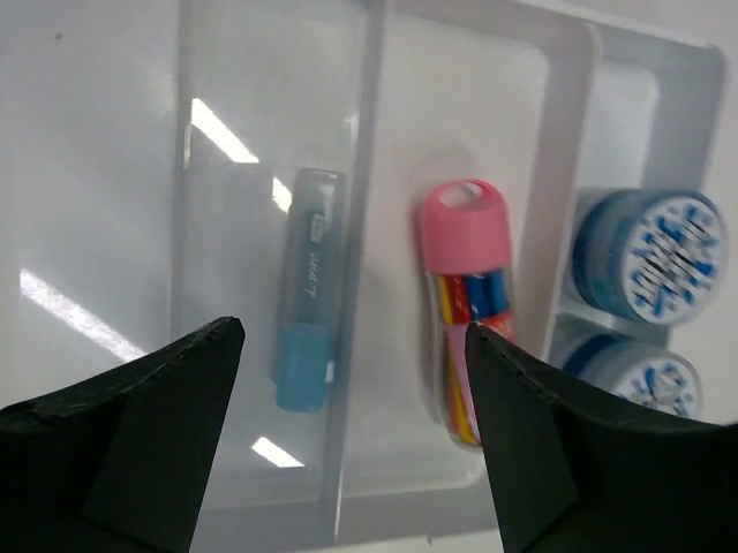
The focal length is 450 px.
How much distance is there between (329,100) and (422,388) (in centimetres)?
16.2

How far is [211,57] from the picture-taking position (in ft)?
0.64

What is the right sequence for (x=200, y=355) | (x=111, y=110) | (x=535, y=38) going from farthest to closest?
(x=535, y=38), (x=111, y=110), (x=200, y=355)

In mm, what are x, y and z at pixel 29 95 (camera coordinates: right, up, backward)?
(-138, 75, -181)

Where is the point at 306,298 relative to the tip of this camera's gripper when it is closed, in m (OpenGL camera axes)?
(-0.024, 0.008, -0.070)

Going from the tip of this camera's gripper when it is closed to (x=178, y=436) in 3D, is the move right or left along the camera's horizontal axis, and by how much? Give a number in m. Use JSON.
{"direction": "left", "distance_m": 0.038}

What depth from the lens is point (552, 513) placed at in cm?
7.8

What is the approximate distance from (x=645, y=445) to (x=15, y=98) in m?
0.24

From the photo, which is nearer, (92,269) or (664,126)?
(92,269)

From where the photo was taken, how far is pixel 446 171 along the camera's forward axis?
23.7 centimetres

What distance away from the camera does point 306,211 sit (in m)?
0.22

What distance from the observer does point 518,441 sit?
3.79 inches

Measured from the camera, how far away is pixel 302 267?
0.724ft

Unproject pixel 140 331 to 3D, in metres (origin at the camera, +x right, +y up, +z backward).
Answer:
(-0.107, -0.024, -0.211)

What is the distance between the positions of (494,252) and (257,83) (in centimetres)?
13.2

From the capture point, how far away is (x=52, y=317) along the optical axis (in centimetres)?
19.9

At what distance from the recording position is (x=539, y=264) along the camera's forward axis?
24.4 centimetres

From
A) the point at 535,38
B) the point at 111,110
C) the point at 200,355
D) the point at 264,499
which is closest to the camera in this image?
the point at 200,355

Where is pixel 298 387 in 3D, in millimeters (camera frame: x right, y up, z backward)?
(-35, -52, -220)

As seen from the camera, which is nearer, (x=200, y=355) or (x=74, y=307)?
(x=200, y=355)

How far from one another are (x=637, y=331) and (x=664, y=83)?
0.14m

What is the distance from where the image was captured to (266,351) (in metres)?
0.23

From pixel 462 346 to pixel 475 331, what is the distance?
8.4cm

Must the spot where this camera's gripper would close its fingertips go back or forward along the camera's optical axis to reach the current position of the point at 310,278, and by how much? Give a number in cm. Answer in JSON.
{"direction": "forward", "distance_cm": 7.0}

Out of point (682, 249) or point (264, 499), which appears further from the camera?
point (264, 499)

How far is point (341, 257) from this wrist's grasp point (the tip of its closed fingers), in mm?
82

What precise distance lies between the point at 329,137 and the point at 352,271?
2.59 inches
